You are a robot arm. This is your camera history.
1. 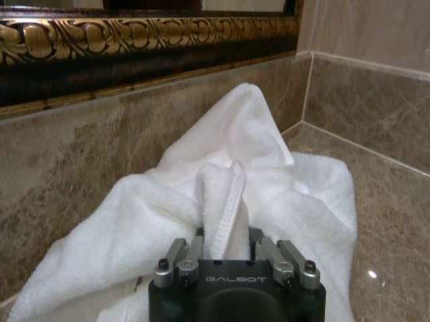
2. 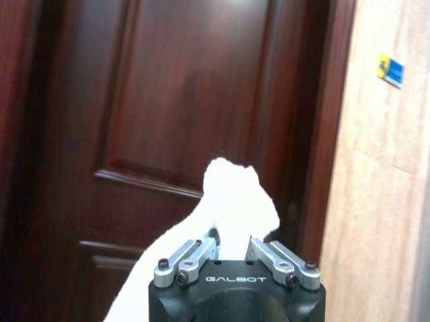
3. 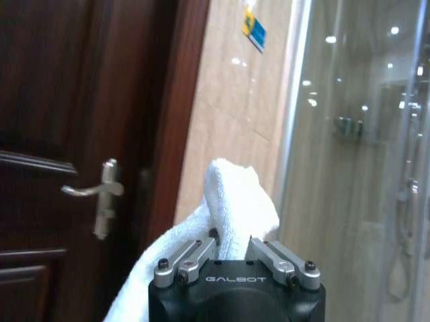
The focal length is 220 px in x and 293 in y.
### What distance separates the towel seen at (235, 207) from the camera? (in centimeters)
about 17.3 centimetres

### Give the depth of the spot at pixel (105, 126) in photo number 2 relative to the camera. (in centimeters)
about 56.0 centimetres

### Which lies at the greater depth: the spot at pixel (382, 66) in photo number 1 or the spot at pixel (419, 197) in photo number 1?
the spot at pixel (382, 66) in photo number 1

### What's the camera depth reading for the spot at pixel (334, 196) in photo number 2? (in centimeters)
about 68.4 centimetres

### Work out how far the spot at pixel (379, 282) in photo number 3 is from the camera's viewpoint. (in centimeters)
about 67.7 centimetres

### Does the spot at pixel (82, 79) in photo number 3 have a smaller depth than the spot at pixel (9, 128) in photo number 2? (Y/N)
N

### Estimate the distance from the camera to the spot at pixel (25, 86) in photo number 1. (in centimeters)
about 16.0 centimetres

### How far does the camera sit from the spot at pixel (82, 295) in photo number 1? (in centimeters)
about 16.0 centimetres

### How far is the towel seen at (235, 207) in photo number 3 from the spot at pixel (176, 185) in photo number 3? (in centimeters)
about 38.5 centimetres

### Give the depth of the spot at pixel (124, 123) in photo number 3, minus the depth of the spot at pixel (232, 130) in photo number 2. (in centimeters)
-12.3 centimetres

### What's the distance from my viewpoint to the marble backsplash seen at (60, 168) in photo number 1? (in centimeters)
about 19.3 centimetres

